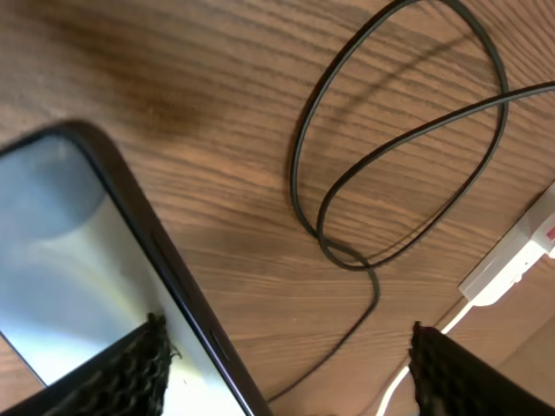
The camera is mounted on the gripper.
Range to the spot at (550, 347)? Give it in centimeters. 68
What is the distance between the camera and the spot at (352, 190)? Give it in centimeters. 27
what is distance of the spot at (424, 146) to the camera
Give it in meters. 0.27
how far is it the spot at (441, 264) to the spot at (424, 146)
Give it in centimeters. 17
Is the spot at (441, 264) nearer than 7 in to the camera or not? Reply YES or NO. NO.
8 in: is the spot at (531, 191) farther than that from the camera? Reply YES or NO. YES.
